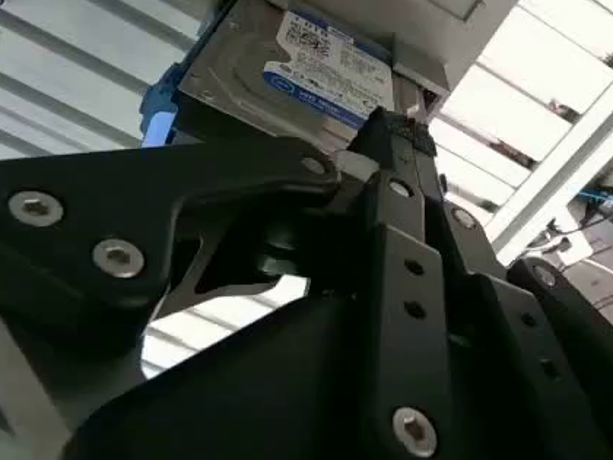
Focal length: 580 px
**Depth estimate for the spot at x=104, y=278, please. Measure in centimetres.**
Approximately 7.2 centimetres

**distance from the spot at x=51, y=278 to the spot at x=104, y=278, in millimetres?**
Approximately 6 millimetres

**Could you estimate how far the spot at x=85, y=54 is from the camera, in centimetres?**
Approximately 34.5 centimetres

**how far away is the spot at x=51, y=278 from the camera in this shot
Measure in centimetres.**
Approximately 6.9 centimetres

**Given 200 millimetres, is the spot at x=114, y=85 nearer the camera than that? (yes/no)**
No

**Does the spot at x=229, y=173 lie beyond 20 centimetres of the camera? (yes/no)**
No

